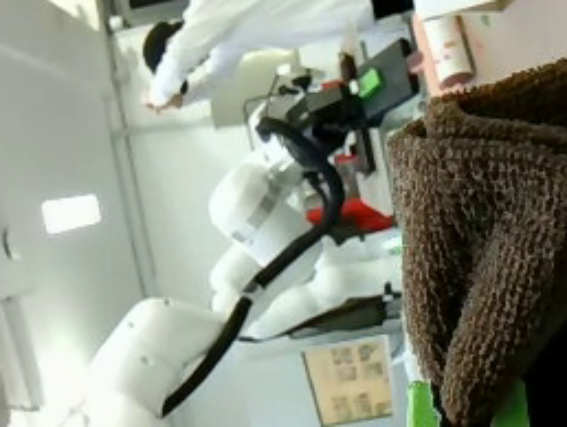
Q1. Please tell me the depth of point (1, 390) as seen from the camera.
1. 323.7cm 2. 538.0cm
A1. 1.

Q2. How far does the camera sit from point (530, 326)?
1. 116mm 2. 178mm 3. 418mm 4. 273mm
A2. 1.

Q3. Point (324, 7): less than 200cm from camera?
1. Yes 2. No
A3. 2.

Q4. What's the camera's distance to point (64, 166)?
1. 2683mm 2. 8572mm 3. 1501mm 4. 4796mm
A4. 4.

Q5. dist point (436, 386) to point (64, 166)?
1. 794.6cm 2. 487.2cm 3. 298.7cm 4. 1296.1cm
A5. 2.

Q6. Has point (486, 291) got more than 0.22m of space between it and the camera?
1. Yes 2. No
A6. 2.

